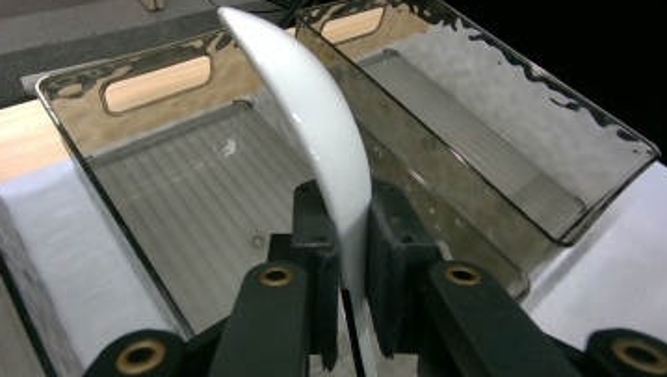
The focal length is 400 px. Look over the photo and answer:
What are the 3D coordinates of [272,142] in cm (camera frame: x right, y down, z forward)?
(-5.2, -3.9, 33.6)

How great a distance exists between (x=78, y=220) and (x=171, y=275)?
76 mm

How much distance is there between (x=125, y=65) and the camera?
0.844 feet

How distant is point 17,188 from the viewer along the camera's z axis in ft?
0.859

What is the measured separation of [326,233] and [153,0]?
177.9 centimetres

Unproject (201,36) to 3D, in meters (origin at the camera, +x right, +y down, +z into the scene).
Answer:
(-0.095, -0.110, 0.284)

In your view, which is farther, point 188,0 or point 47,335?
point 188,0

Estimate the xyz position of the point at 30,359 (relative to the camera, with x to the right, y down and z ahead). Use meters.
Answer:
(-0.162, 0.091, 0.206)

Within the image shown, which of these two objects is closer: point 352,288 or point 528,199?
point 352,288

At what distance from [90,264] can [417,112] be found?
30.9cm

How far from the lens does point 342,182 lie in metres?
0.091

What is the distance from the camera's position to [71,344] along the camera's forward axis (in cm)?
21.4

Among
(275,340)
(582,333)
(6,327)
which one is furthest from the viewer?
(582,333)

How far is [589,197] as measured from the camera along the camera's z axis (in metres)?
0.362

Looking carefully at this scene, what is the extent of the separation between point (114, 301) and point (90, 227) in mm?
57

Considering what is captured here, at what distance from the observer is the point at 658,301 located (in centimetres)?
32.1

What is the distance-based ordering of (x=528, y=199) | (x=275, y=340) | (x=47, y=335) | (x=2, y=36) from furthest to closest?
1. (x=2, y=36)
2. (x=528, y=199)
3. (x=47, y=335)
4. (x=275, y=340)

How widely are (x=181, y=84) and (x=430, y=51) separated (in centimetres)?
25.7

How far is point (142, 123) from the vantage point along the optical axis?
0.302 metres

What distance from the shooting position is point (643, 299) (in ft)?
1.048

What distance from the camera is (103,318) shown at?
0.742 ft

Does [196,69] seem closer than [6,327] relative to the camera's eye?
No

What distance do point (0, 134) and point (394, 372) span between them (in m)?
0.341
